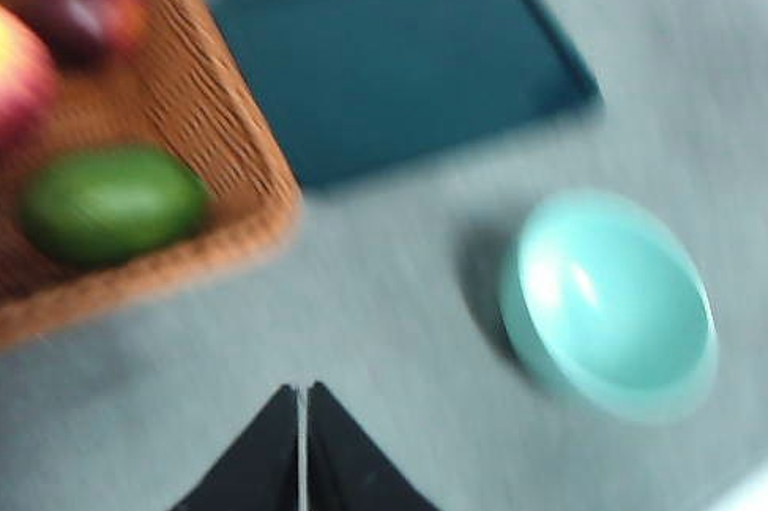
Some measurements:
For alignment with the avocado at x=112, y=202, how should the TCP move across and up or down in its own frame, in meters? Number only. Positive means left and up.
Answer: [+0.086, -0.028]
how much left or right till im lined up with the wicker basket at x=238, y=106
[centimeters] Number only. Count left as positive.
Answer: +3.4
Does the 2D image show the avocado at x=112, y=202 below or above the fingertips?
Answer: above
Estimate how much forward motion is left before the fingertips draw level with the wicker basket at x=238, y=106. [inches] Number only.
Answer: 10.1
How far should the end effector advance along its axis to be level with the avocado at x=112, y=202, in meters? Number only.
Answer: 0.198
